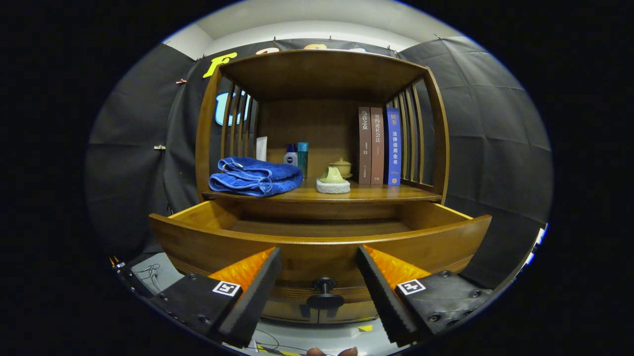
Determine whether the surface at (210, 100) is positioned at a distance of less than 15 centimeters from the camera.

No.

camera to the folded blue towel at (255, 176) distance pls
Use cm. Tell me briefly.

Depth: 31.4 centimeters.

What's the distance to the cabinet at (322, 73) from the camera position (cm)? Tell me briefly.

It's 36.2 centimeters away.

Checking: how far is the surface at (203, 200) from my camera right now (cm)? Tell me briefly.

Estimated at 28.6 centimeters.

